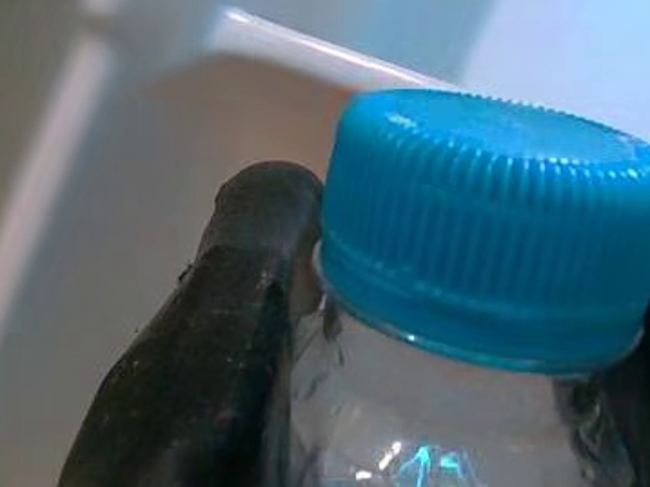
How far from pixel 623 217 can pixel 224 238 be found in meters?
0.038

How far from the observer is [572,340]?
0.206ft

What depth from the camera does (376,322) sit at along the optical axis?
0.218ft

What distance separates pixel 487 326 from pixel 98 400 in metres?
0.033

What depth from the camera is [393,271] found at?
6.4cm

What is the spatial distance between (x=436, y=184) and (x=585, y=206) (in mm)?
13

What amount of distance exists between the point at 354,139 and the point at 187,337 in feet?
0.075

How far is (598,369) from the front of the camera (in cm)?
6.6

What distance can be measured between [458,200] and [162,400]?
0.029 metres

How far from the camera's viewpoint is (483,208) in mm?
59

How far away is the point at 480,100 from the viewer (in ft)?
0.258

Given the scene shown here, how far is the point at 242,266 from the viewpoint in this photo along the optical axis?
0.070 metres

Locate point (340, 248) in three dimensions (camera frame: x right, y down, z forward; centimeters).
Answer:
(0.2, 0.0, 6.8)

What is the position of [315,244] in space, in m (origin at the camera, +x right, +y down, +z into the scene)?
(-0.001, 0.000, 0.076)

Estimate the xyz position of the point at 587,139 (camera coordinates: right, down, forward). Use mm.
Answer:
(26, -10, 69)

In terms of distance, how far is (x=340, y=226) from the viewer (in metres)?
0.068

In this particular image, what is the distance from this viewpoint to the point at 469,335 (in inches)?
2.45
